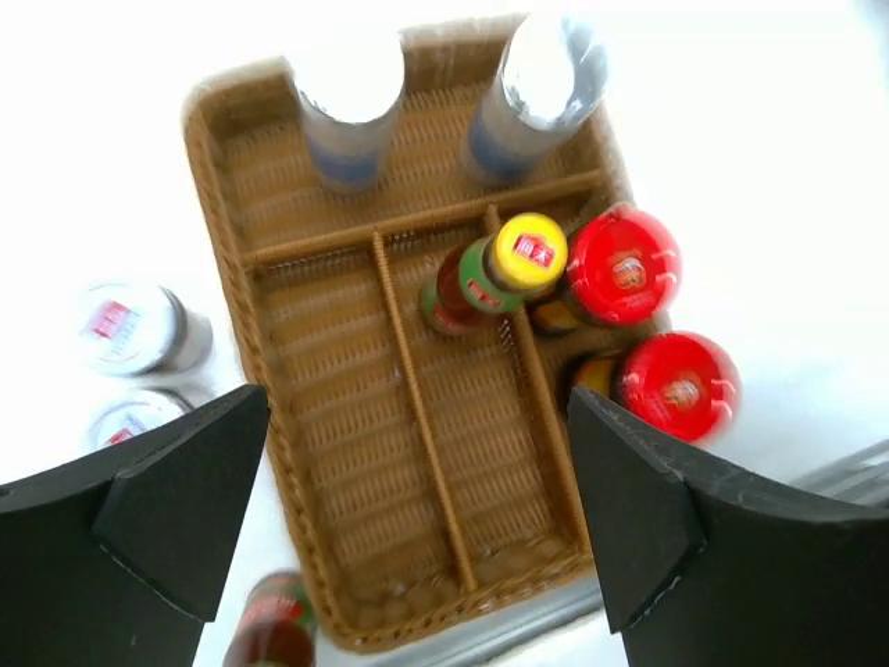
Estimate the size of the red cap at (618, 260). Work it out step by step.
Actual size ≈ 6.4 cm
Opposite edges: (590, 221), (655, 310)
Apparent size = √((655 - 590)² + (310 - 221)²) = 110 px
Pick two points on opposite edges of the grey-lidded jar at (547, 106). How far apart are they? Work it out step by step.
Actual size ≈ 5.5 cm
Opposite edges: (494, 82), (582, 123)
Apparent size = √((582 - 494)² + (123 - 82)²) = 97 px
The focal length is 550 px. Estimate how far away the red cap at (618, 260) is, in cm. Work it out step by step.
Distance from the camera = focal length · actual size / apparent size = 550 · 6.4 / 110 = 32.0 cm
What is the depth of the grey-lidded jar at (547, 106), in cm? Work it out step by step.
Distance from the camera = focal length · actual size / apparent size = 550 · 5.5 / 97 = 31.2 cm
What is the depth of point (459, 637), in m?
0.421
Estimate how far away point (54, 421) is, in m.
0.382
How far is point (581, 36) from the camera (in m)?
0.304
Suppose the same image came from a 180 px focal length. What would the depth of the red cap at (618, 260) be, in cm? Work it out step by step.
Distance from the camera = focal length · actual size / apparent size = 180 · 6.4 / 110 = 10.5 cm
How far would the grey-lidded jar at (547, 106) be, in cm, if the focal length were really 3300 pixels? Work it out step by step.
Distance from the camera = focal length · actual size / apparent size = 3300 · 5.5 / 97 = 187.1 cm
